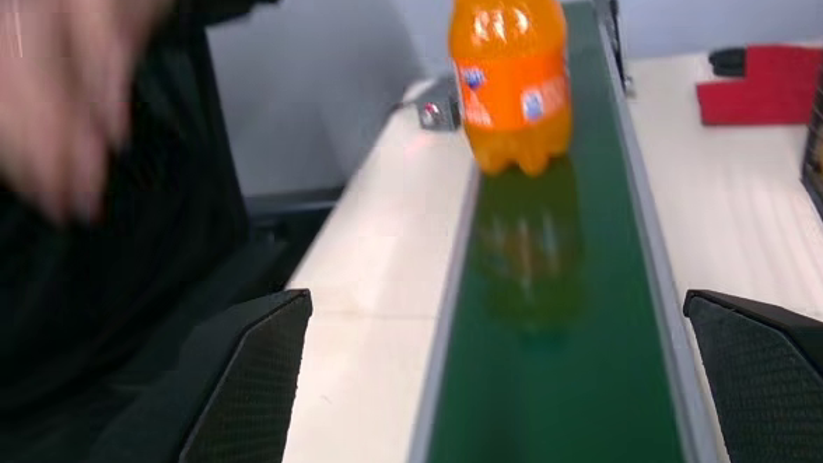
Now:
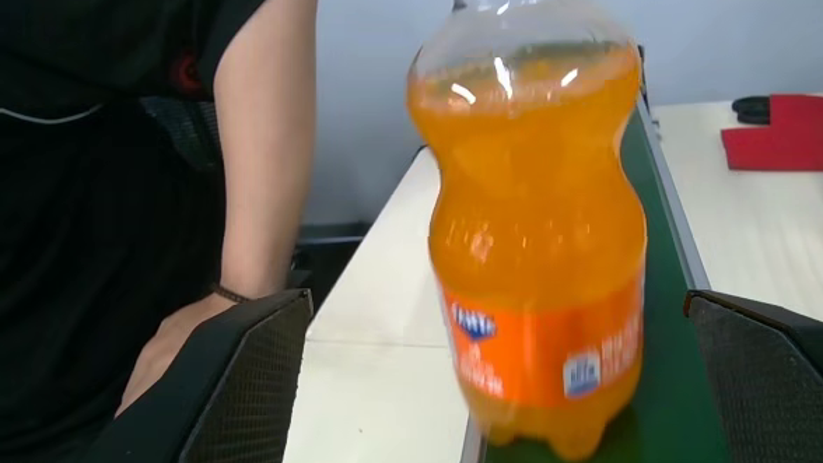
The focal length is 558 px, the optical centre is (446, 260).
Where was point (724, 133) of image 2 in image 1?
[698, 87]
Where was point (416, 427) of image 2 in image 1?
[384, 396]
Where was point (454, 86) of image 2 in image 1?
moved
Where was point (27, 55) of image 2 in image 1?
out of view
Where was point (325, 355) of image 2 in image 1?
hidden
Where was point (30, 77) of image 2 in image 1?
out of view
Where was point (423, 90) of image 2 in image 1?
moved
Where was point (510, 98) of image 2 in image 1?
moved
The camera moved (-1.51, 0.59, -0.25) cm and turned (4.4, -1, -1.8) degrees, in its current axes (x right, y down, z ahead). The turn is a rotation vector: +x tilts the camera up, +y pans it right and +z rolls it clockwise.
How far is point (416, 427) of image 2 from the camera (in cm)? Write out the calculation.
In image 1: (384, 396)
Lens distortion: small
Corrected for the turn = (384, 396) rotated by (-4.4, 1, 1.8) degrees = (388, 440)
Disparity in x = 388 - 416 = -28 px
Pixels from centre = 388 - 446 = -58 px
Depth = (focal length · move right - pixels from centre · move ahead) / disparity = (558 · (-1.51) - (-58) · (-0.25)) / (-28) = (-842.58 - 14.5) / (-28) = -857.08 / (-28) = 30.6 cm
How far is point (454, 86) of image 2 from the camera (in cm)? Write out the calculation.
In image 1: it moved, so can't triangulate
Depth ≈ 13.6 cm
